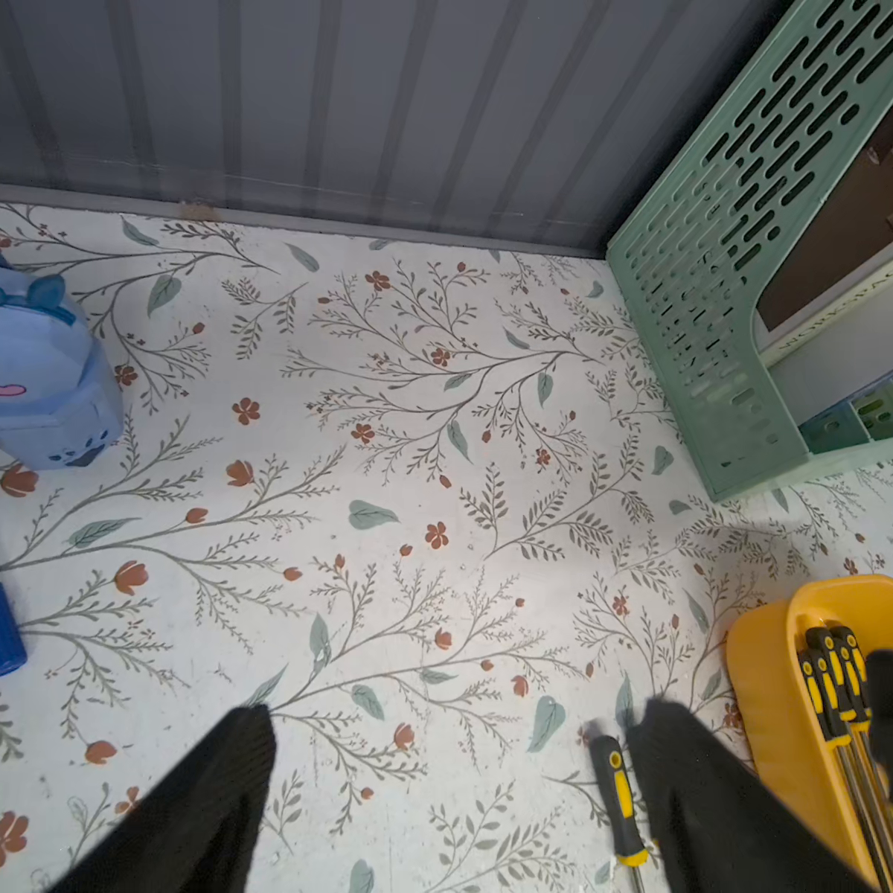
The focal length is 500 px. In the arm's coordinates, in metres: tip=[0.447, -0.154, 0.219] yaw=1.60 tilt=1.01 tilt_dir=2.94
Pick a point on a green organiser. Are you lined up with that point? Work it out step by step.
Green organiser: at (701, 246)
Where the gripper would land if lowered straight down: (322, 736)
Error right in the image ≈ 0.248 m
Error up in the image ≈ 0.321 m
Image right, in the arm's axes = (cos(yaw), sin(yaw)) = (cos(1.60), sin(1.60)) = (-0.029, 1.000)
Image up, in the arm's axes = (-sin(yaw), cos(yaw)) = (-1.000, -0.029)
Move = error right × image right + error up × image up = 0.248 × (-0.029, 1.000) + 0.321 × (-1.000, -0.029) = (-0.328, 0.239) m
Target = tip + move = (0.447, -0.154) + (-0.328, 0.239) = (0.119, 0.085) m
Distance to move = √((-0.328)² + 0.239²) = 0.406 m
Lined up (within 0.02 m)? 0.406 ≥ 0.02, so no
